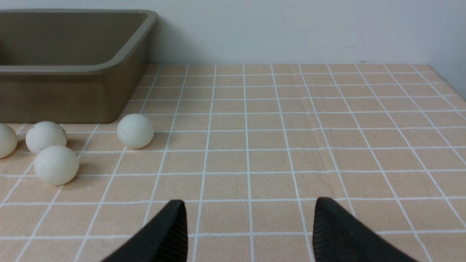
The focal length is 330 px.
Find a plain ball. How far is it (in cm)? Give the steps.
Location: (55, 161)
Edge pixels: (56, 145), (56, 185)
Size in pixels = 185 - 145 = 40 px
Physical size ≈ 3.9 cm
Distance from the camera = focal length * physical size / size in pixels = 330 * 3.9 / 40 = 32.2 cm
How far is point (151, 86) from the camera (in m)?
0.513
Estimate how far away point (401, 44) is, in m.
0.558
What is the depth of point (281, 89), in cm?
50.6
